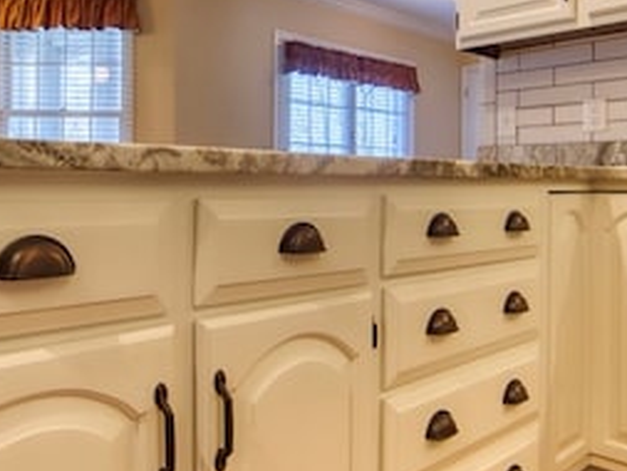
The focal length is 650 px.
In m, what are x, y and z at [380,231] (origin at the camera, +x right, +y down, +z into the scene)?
(0.11, -0.01, 1.14)

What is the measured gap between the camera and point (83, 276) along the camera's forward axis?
2.46 feet

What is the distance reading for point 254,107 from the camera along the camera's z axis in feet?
16.2

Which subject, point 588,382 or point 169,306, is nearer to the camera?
point 169,306

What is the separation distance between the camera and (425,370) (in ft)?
4.14

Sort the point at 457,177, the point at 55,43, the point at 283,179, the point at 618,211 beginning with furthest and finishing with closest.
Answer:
the point at 55,43 → the point at 618,211 → the point at 457,177 → the point at 283,179

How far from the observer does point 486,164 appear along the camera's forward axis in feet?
4.32

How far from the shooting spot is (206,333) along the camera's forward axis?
0.88 m

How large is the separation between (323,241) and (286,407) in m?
0.25

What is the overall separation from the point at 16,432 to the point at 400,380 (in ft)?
2.27

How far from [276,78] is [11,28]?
1.96m

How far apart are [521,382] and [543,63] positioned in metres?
1.26

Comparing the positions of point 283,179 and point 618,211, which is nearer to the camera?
point 283,179

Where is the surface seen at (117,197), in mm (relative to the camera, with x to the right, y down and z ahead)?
(-240, -49, 773)

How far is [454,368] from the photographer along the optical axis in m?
1.34

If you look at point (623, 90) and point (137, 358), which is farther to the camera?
point (623, 90)

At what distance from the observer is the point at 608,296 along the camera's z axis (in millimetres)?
1792

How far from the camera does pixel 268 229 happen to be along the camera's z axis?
945mm

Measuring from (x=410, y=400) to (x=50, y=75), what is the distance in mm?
4020

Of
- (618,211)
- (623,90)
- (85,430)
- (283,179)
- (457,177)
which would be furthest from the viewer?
(623,90)

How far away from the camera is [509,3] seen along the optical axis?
6.89ft

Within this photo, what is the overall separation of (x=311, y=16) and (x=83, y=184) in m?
4.89

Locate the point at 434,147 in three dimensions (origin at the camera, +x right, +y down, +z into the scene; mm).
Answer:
(1218, -929, 6644)
